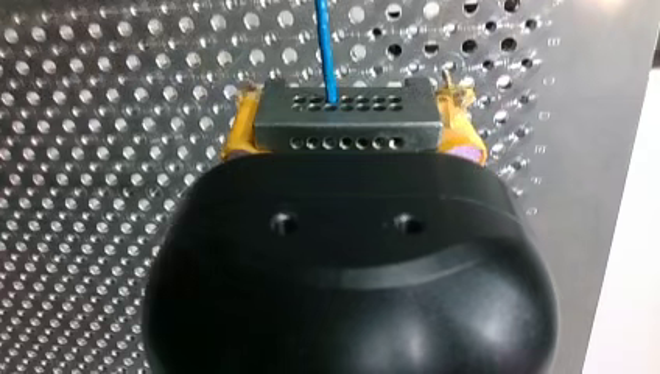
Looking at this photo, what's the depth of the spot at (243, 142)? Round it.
The depth is 5 inches.
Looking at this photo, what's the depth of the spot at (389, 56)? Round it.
The depth is 10 inches.
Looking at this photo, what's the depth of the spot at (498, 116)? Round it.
The depth is 11 inches.
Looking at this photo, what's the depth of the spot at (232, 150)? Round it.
The depth is 5 inches.
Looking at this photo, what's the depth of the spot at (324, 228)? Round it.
The depth is 3 inches.
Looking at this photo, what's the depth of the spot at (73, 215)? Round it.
The depth is 14 inches.
